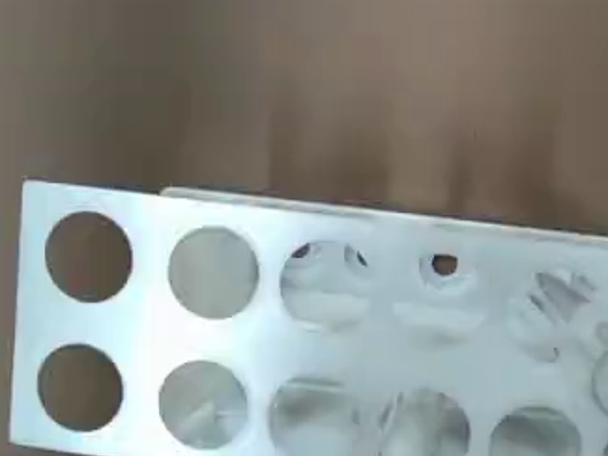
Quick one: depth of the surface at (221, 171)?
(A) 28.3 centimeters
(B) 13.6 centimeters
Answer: A
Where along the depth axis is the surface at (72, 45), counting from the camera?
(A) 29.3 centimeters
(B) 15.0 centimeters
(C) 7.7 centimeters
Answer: A
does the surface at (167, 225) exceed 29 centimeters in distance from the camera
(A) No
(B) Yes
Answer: A
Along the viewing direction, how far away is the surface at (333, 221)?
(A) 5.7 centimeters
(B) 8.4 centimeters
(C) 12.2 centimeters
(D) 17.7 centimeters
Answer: D
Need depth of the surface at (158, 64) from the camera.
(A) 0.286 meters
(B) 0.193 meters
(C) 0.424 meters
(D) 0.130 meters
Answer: A
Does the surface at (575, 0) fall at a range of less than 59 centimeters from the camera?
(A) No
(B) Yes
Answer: B
